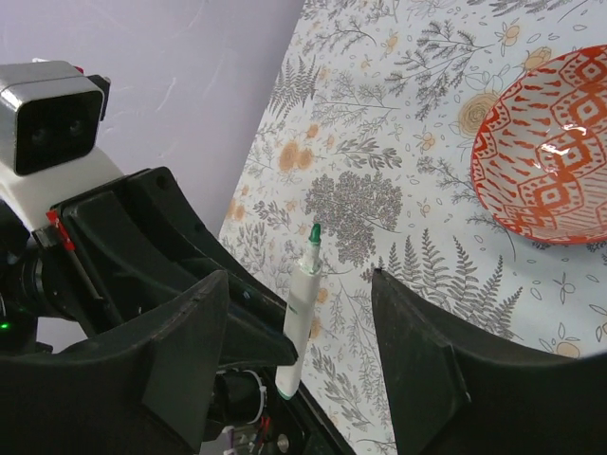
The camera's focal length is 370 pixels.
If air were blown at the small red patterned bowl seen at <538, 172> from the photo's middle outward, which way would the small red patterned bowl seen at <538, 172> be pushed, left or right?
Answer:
Right
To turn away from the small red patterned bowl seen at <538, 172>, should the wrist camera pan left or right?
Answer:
Left
